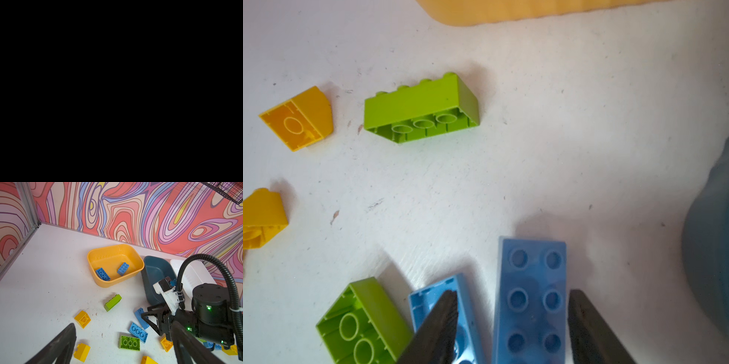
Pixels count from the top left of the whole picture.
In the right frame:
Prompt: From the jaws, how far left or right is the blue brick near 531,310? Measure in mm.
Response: 11 mm to the right.

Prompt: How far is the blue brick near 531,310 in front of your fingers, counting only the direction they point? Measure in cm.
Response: Roughly 1.0 cm.

